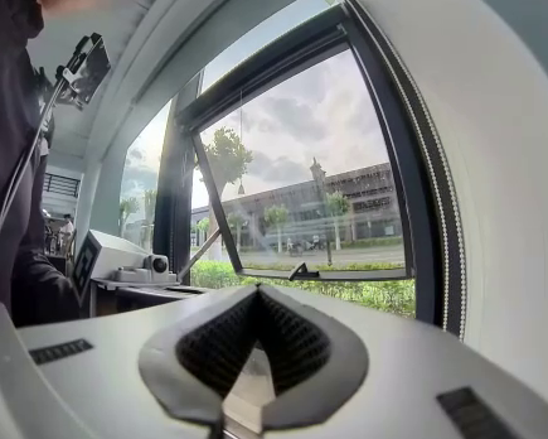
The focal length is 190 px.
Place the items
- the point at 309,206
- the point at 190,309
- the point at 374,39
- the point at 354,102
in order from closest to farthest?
the point at 190,309, the point at 374,39, the point at 354,102, the point at 309,206

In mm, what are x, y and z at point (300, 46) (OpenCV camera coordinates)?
(91, -523, 443)

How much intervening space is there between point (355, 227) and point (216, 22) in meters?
1.256

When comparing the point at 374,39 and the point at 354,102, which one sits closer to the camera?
the point at 374,39

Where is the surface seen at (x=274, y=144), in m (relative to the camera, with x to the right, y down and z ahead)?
(0.002, -0.283, 0.684)

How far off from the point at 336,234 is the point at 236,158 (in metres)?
0.514

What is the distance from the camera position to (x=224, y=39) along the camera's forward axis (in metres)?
0.623

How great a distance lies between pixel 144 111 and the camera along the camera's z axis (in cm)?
115.2

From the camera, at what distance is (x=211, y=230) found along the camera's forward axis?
0.957m

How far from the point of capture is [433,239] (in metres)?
0.256

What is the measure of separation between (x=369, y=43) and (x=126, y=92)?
2.061 meters

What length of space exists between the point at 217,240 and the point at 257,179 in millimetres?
438

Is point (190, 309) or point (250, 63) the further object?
point (250, 63)

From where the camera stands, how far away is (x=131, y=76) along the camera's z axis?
3.706ft

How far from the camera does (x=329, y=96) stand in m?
0.541

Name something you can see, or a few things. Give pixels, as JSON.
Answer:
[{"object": "bead chain", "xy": [439, 202]}]

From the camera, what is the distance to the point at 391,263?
614 millimetres

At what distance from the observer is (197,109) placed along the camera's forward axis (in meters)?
0.714
